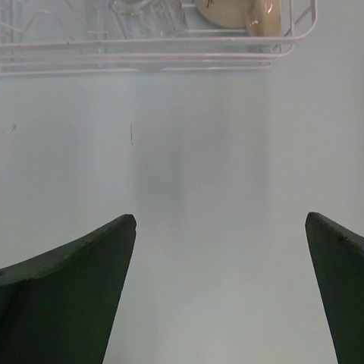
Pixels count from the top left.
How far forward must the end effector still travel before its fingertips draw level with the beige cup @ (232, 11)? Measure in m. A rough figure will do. Around 0.25 m
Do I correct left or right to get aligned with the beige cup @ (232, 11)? Right
